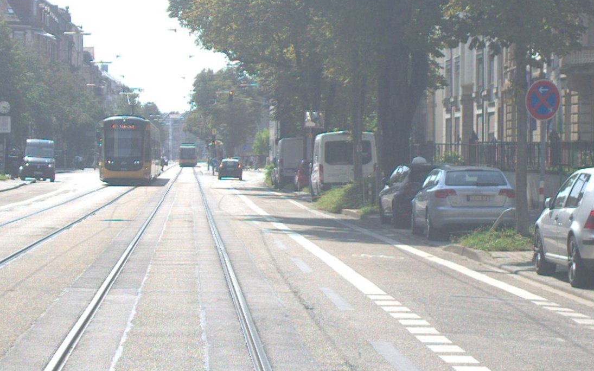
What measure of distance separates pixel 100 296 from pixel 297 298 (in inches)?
79.6

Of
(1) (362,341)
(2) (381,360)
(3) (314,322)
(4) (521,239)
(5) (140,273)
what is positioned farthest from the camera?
(4) (521,239)

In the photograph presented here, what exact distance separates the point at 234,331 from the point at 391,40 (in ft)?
113

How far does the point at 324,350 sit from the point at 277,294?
523 cm

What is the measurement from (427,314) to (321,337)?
100 inches

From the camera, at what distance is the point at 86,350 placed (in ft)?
46.2

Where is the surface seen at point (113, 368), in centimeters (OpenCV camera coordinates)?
(-126, 126, 1280)

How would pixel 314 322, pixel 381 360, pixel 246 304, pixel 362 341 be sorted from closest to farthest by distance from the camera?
pixel 381 360 → pixel 362 341 → pixel 314 322 → pixel 246 304

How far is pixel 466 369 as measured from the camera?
13.5 metres

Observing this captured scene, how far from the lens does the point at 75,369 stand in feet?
42.6

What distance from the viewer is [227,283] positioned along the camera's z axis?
21.4m

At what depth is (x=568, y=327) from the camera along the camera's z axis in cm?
1696

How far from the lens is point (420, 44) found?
48.2 m

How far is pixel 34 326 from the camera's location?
51.7 feet

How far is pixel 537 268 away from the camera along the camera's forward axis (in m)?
26.0

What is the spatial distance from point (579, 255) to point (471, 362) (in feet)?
31.9

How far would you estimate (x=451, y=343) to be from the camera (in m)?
15.1

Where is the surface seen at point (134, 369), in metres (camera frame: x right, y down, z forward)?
(-1.11, 1.25, 12.73)

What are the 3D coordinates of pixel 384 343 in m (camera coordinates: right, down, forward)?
(0.71, 1.28, 15.13)

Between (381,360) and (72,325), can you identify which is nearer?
(381,360)

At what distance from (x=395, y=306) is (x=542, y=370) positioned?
5083mm

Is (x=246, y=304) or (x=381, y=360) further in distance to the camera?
(x=246, y=304)

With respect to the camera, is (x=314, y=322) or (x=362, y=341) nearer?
(x=362, y=341)
